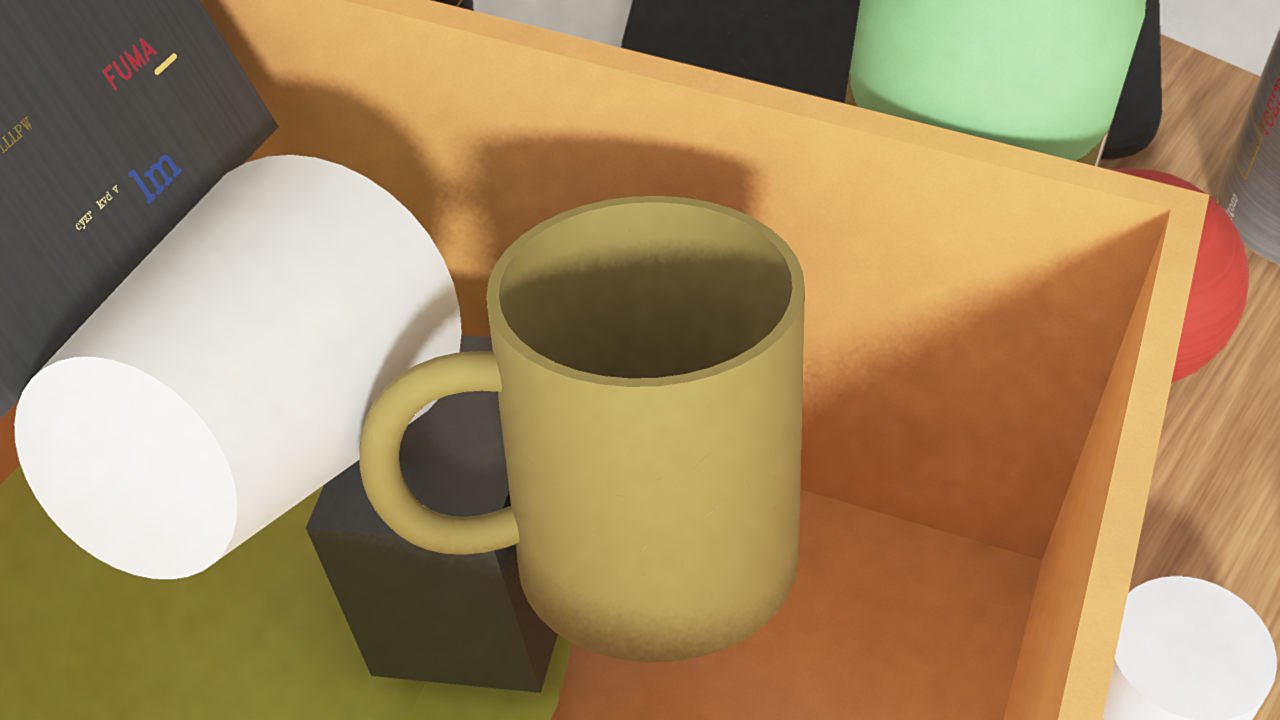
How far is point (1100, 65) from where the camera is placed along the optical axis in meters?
0.464

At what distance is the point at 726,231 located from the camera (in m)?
0.456

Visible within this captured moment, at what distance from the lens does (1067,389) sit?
0.518 meters

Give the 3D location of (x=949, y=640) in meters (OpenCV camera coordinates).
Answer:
(0.098, 0.089, 0.565)

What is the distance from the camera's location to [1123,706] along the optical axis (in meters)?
0.537

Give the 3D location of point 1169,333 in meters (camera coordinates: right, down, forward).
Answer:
(0.127, -0.006, 0.428)

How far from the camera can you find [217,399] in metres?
0.400

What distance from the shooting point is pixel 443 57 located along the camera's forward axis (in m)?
0.502

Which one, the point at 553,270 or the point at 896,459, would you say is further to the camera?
the point at 896,459

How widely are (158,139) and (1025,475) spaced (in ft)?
0.913

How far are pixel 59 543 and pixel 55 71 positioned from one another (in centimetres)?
19.0

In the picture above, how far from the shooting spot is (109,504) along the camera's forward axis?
417mm

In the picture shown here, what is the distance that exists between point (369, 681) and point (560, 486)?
0.493 feet

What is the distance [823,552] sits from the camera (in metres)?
0.584

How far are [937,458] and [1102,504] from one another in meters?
0.158

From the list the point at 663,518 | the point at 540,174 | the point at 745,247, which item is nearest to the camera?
the point at 663,518

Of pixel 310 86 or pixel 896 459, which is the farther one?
pixel 896 459
